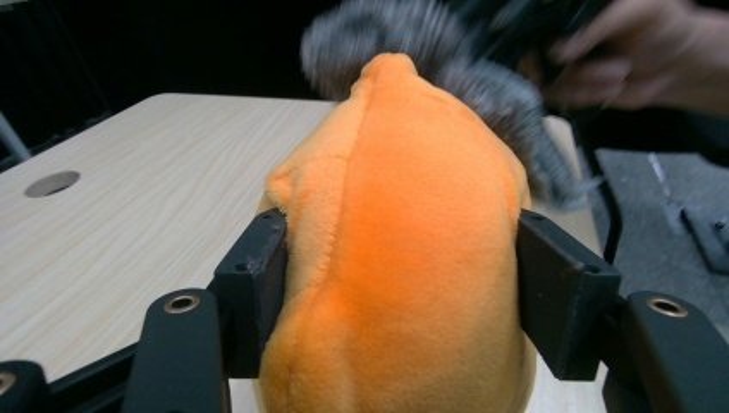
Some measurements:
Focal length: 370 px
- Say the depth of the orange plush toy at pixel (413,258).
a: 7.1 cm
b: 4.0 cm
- a: 7.1 cm
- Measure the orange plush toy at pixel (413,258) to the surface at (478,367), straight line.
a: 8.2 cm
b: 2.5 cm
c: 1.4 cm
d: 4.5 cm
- b: 2.5 cm
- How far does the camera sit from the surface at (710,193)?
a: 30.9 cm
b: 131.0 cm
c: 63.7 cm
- b: 131.0 cm
